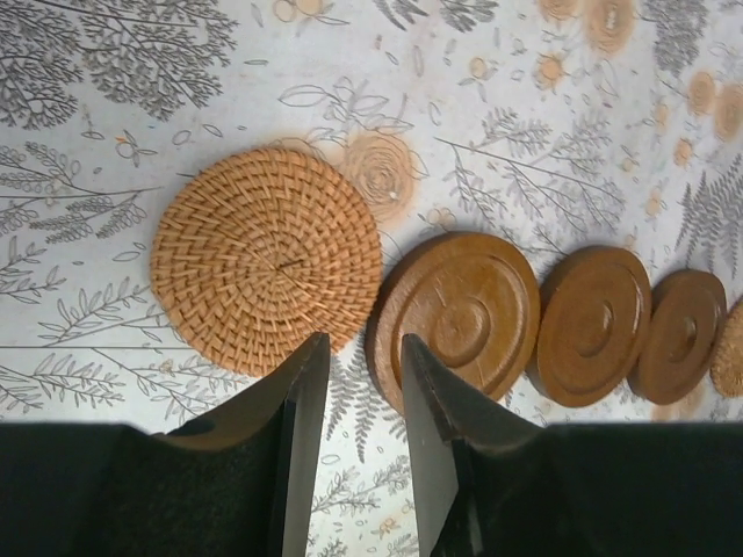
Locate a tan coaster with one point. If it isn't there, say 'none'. [265, 277]
